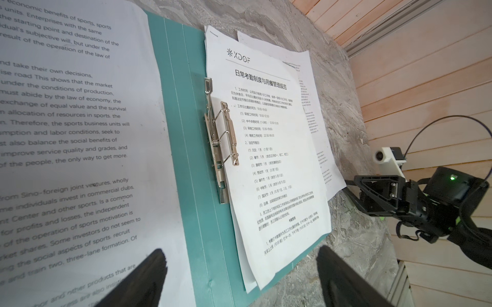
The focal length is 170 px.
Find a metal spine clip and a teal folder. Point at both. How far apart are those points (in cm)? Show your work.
Metal spine clip: at (214, 139), depth ≈ 19.5 cm
Teal folder: at (178, 42), depth ≈ 19.9 cm
Difference across the image ≈ 11.4 cm
Depth difference = 19.9 - 19.5 = 0.4 cm
Total distance = √(difference across the image² + depth difference²) = √(11.4² + 0.4²) = 11.4 cm
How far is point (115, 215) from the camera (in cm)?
13.6
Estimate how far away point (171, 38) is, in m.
0.194
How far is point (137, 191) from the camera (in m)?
0.146
